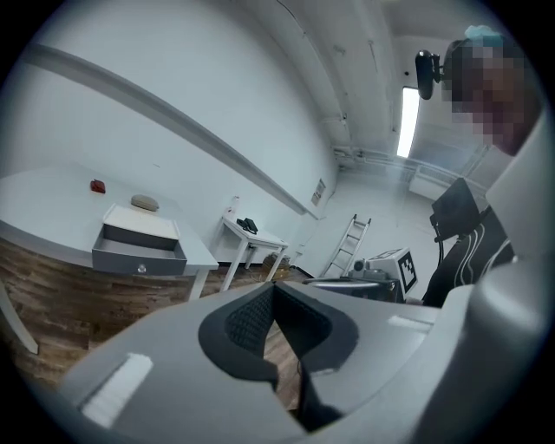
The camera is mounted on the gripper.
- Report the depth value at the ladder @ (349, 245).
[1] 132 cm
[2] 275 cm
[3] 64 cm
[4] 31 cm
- [2]
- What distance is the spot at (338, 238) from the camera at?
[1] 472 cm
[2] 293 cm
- [2]
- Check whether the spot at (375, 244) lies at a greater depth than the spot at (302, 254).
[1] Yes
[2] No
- [2]
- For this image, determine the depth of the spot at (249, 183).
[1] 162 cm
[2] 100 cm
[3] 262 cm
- [1]
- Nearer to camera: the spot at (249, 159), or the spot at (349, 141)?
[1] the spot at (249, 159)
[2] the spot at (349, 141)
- [1]
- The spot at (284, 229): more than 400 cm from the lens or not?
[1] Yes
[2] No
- [2]
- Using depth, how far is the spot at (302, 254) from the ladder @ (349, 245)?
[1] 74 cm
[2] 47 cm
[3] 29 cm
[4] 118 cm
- [4]
